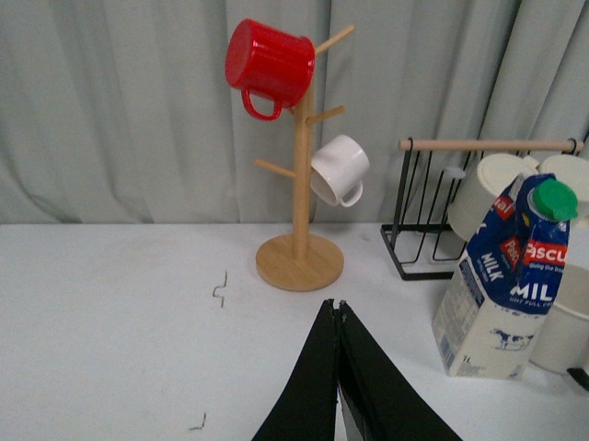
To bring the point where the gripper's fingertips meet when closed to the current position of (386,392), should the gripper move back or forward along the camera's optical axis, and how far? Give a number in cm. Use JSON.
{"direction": "back", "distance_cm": 3.5}

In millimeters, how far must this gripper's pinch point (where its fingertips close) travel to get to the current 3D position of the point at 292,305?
371

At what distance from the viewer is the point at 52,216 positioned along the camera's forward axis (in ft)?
2.018

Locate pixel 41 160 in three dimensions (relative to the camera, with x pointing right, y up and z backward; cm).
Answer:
(-37.6, 9.8, -54.2)

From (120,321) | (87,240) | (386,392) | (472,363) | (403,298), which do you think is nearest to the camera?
(386,392)

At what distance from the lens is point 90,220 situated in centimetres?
61.6

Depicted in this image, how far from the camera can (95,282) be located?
1.633 feet

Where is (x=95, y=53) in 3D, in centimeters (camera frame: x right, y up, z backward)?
(-25.3, 21.9, -46.1)

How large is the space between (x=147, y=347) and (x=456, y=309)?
332 millimetres

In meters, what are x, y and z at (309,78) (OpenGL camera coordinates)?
(0.015, 0.148, -0.367)

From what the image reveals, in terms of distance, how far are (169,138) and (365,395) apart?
50.7 cm

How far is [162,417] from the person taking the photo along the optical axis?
13.19 inches

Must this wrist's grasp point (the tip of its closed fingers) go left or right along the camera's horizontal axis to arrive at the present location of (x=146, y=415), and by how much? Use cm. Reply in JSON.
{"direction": "left", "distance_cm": 14.5}

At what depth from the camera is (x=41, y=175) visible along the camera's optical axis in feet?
1.836

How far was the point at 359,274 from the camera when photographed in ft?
1.701

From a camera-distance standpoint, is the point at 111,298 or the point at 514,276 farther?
the point at 111,298

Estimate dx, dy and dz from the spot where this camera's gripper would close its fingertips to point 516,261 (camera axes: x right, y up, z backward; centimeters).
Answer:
(18.2, -0.9, -21.2)

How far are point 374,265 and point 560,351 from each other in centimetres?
23.8

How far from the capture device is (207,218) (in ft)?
2.022

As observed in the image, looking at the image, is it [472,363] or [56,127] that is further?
[56,127]

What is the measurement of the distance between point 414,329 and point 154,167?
0.420 metres

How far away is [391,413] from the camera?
62mm

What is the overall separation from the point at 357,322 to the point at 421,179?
0.513 metres

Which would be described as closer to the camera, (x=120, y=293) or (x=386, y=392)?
(x=386, y=392)

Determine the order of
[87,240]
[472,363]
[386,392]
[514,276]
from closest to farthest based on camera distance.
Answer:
[386,392]
[514,276]
[472,363]
[87,240]

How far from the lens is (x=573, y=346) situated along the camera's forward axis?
357 mm

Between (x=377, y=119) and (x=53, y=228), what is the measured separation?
0.556 metres
